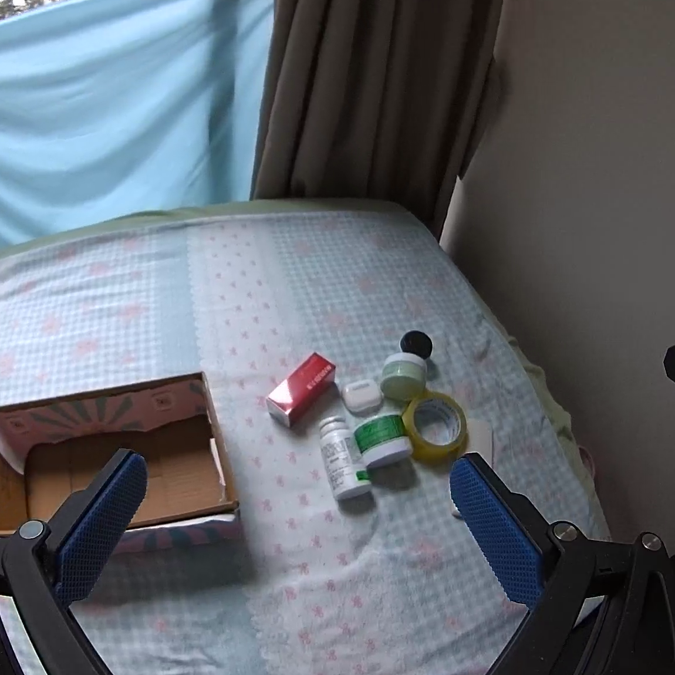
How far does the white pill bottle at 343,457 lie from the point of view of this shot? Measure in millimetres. Looks like 471 millimetres.
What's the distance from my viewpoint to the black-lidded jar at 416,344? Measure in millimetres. Depth: 590 millimetres.
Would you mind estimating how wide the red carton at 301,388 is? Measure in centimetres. That'd be about 5.6 centimetres.
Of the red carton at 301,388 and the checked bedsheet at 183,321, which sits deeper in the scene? Looks like the checked bedsheet.
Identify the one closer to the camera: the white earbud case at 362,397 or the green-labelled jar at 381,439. the green-labelled jar
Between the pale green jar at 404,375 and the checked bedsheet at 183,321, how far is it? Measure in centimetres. It's about 40.1 centimetres.
